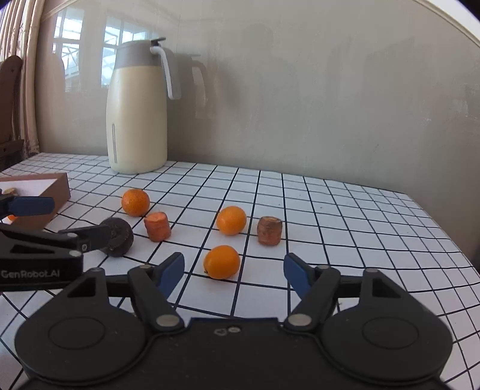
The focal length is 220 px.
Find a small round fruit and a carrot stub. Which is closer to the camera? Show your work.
Small round fruit: at (222, 260), depth ~ 18.8 cm
Carrot stub: at (157, 225), depth ~ 23.4 cm
Comparison: 18.8 < 23.4
Answer: small round fruit
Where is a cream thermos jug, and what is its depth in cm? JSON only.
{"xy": [137, 96], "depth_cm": 35.1}
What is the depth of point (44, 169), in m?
0.421
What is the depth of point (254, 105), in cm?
44.7
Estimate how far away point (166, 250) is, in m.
0.230
